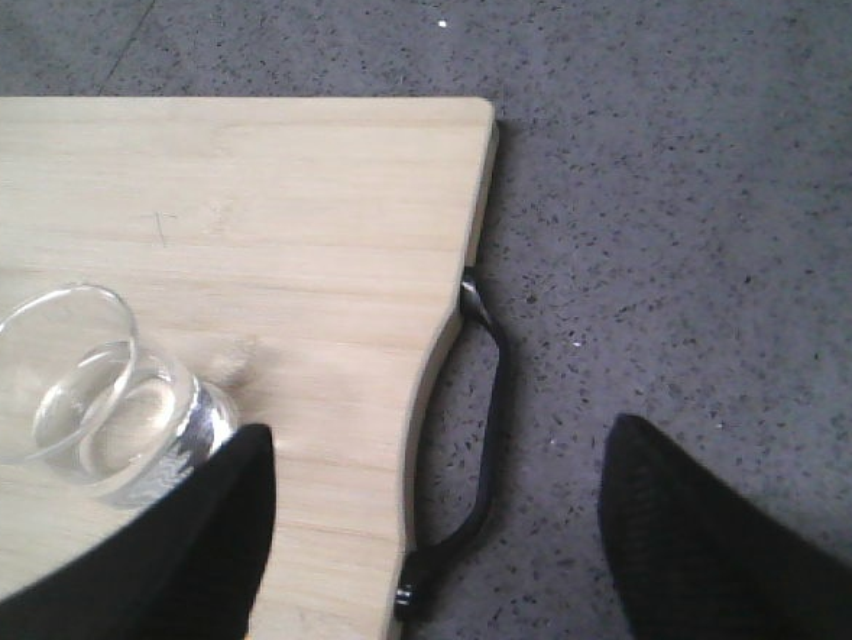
- What is the up/down distance the TCP must travel in the tool frame to align with the black strap handle located at (423, 566)? Roughly is fine. Tell me briefly.
- Looks like 73 millimeters down.
- distance left right from fingers to the black strap handle located at (423, 566)? Roughly is fine. Tell me briefly.
- Estimate: 6 millimeters left.
- What forward distance along the gripper's axis separates the fingertips from the black strap handle located at (423, 566)? Roughly is fine. Tell me briefly.
- That'd be 58 millimeters.
